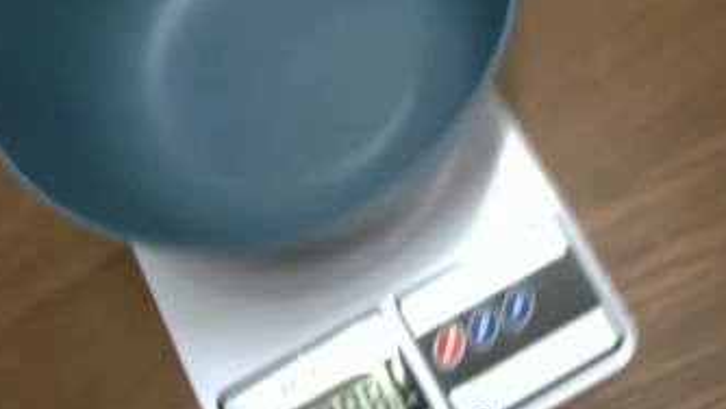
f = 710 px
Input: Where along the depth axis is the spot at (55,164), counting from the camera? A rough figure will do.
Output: 0.24 metres.
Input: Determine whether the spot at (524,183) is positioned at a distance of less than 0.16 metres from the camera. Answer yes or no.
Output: No
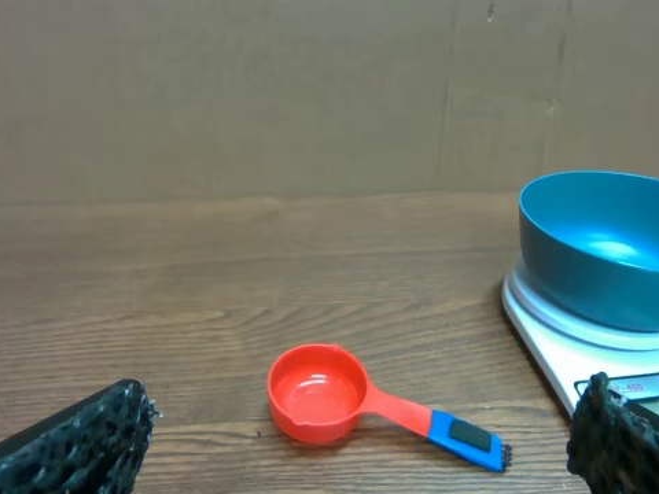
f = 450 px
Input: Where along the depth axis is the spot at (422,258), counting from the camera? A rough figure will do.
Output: 0.46 metres.
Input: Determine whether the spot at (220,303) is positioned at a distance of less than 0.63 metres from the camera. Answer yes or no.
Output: Yes
